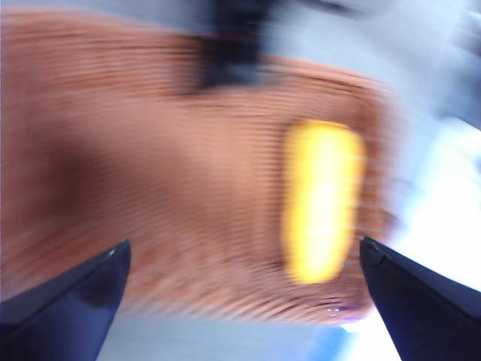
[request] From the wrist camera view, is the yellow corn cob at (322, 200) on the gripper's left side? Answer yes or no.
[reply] no
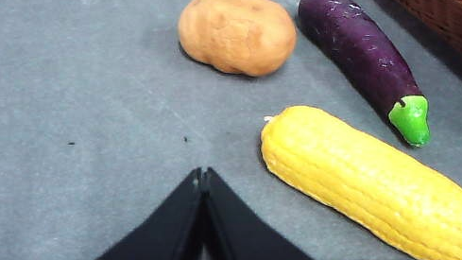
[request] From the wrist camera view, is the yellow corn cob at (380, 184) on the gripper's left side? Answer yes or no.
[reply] no
